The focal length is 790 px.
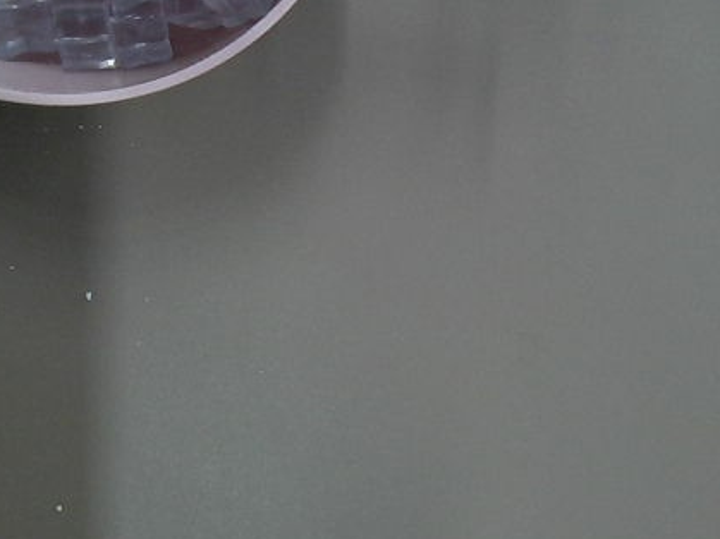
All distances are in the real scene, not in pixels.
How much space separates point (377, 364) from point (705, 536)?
19.0 centimetres

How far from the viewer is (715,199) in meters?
0.377

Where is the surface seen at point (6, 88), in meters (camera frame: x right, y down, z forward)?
(-0.112, -0.057, 0.248)

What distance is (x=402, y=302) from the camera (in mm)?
368

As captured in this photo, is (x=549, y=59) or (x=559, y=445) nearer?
(x=549, y=59)

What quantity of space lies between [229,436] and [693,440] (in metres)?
0.225

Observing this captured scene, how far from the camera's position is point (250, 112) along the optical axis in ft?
1.141

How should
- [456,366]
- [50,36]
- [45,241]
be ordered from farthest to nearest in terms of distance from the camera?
[456,366]
[45,241]
[50,36]

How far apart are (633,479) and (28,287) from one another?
29.8 centimetres

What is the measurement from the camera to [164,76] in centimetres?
25.6

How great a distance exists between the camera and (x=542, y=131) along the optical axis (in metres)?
0.363

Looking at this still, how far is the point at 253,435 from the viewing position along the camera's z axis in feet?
1.214

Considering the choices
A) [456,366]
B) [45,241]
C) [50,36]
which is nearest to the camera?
[50,36]

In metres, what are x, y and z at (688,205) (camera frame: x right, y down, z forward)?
(0.156, -0.031, 0.376)

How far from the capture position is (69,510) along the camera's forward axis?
366mm

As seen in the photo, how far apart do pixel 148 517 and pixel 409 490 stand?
121 millimetres

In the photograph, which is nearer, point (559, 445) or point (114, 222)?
point (114, 222)

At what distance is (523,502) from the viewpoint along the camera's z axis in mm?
390

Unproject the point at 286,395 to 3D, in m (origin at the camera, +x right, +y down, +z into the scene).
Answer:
(-0.034, 0.058, 0.369)

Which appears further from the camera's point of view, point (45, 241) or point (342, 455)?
point (342, 455)

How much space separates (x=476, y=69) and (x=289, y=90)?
0.085 meters

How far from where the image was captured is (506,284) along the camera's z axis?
0.372m

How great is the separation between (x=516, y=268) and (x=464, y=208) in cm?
3.8
